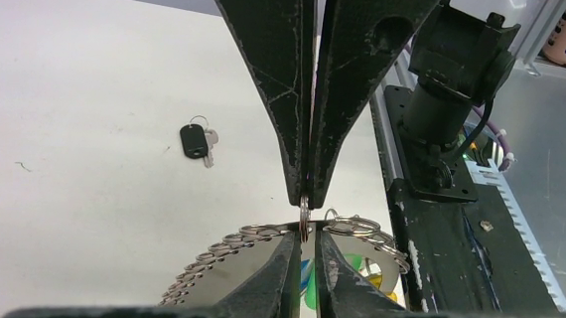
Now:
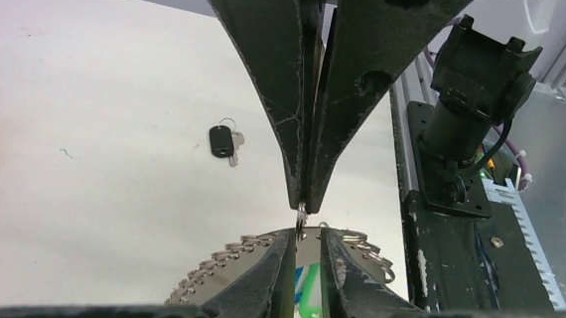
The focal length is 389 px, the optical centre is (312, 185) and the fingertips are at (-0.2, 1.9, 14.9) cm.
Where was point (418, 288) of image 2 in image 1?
[412, 281]
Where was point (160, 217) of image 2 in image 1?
[133, 228]
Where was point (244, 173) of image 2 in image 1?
[221, 174]
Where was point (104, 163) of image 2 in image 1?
[66, 174]
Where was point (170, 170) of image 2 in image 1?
[140, 176]
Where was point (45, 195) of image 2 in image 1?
[1, 214]
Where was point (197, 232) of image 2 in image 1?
[175, 241]
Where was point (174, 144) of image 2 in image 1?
[142, 148]
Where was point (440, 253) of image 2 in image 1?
[430, 242]
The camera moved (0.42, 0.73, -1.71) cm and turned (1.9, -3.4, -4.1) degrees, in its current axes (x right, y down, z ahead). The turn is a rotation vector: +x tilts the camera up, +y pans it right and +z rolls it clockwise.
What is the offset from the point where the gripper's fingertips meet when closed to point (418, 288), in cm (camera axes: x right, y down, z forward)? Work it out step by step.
In image 1: (412, 281)
Lens distortion: small
Without the rotation = (412, 281) rotated by (-1.9, 3.4, 4.1) degrees = (430, 304)
Shift in y = 304 - 288 = 16 px
Pixels from centre = 304 - 185 = 119 px
Depth = (focal length * move down - pixels from centre * move ahead) / shift = (389 * 0.73 - 119 * (-1.71)) / 16 = (283.97 - (-203.49)) / 16 = 487.46 / 16 = 30.5 cm
Right of the camera = (x - centre x) * depth / focal length = (418 - 312) * 30.5 / 389 = 8.3 cm
Down from the camera = (y - centre y) * depth / focal length = (288 - 185) * 30.5 / 389 = 8.1 cm
From the fingertips = (right, down, depth) - fingertips = (8.3, 8.1, 30.5) - (-0.2, 1.9, 14.9) = (8.5, 6.2, 15.6) cm
Between the fingers? no
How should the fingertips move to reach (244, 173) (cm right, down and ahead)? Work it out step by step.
In image 1: (221, 174)
Lens distortion: small
Without the rotation = (221, 174) rotated by (-1.9, 3.4, 4.1) degrees = (246, 181)
Shift in y = 181 - 173 = 8 px, too small to triangulate
Estimated depth: about 36.5 cm
Right of the camera = (x - centre x) * depth / focal length = (244 - 312) * 36.5 / 389 = -6.4 cm
Down from the camera = (y - centre y) * depth / focal length = (173 - 185) * 36.5 / 389 = -1.1 cm
From the fingertips = (right, down, depth) - fingertips = (-6.4, -1.1, 36.5) - (-0.2, 1.9, 14.9) = (-6.2, -3.0, 21.6) cm
Between the fingers? no
